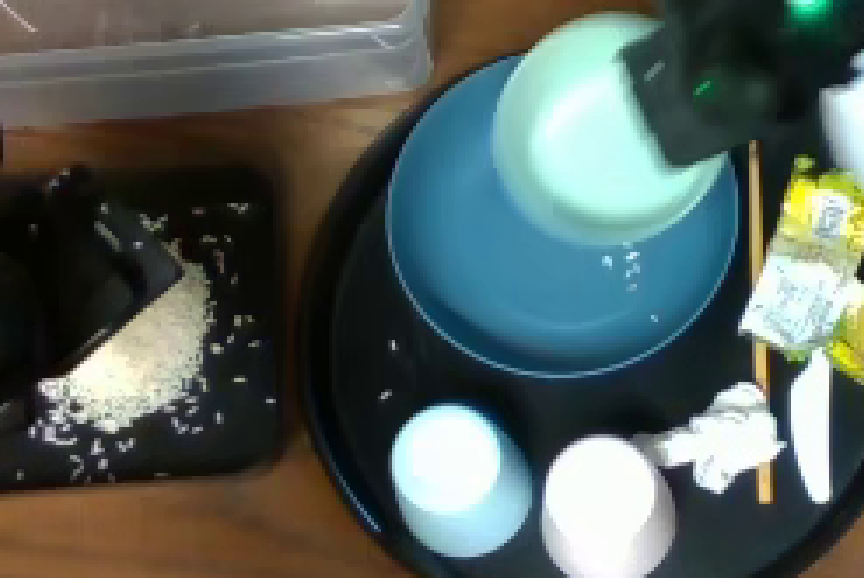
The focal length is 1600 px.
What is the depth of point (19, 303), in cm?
60.8
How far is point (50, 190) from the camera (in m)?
0.66
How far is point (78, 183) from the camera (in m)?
0.69
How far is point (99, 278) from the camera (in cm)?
65.9
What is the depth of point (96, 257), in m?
0.66
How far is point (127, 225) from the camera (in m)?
0.68
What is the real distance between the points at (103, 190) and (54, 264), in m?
0.04
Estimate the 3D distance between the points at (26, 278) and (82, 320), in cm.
3.7
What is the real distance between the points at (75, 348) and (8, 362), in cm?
4.7
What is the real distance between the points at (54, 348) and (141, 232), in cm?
6.0
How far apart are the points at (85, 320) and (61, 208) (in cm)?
4.7
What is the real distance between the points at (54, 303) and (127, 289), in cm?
2.9
